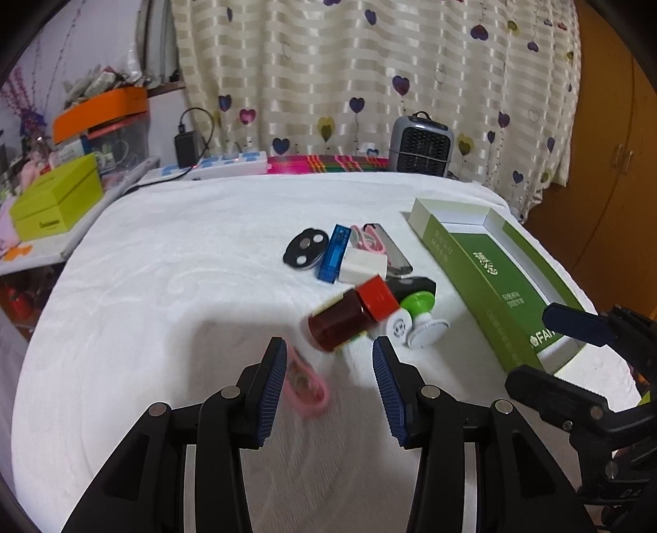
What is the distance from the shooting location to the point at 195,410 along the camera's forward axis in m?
0.07

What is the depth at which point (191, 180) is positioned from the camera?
1.226 ft

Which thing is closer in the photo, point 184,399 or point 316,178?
point 184,399

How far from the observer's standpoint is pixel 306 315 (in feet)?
0.63

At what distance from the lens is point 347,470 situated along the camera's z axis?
0.11 metres

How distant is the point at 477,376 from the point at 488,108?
82.1 centimetres

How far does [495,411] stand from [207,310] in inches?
7.70

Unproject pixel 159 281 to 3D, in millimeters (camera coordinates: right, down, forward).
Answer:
(-155, 3, 197)

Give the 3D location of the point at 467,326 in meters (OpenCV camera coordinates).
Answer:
(0.123, 0.043, 0.195)

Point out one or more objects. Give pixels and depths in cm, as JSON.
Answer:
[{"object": "white cube", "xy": [364, 265], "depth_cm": 21.4}, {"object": "black disc", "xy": [306, 250], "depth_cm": 23.0}, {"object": "silver lighter", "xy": [394, 250], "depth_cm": 25.1}, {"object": "black case", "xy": [414, 285], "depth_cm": 19.4}, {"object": "red cap", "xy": [377, 299], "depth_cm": 15.2}, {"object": "blue block", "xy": [333, 253], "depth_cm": 21.6}]

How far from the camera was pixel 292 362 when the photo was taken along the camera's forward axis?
15.0 centimetres

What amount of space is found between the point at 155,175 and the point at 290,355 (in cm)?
44.0

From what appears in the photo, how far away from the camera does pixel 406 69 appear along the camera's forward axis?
1.674 ft

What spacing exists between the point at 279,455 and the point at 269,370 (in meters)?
0.07

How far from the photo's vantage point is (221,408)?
0.219ft

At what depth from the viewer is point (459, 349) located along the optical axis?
0.18 meters

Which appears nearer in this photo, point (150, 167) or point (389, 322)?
point (389, 322)

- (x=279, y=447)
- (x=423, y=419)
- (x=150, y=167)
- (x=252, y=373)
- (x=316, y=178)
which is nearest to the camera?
(x=423, y=419)
